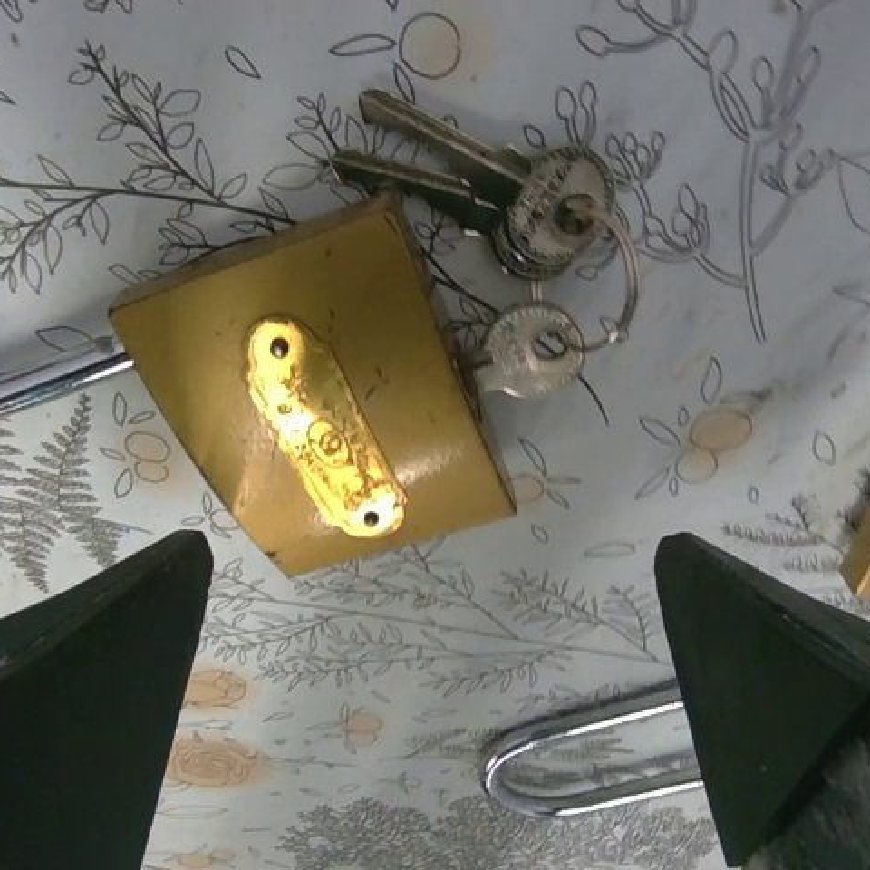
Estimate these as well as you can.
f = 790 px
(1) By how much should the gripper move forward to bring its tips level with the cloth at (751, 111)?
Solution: roughly 3.6 cm
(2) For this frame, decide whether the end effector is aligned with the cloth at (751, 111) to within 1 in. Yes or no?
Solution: no
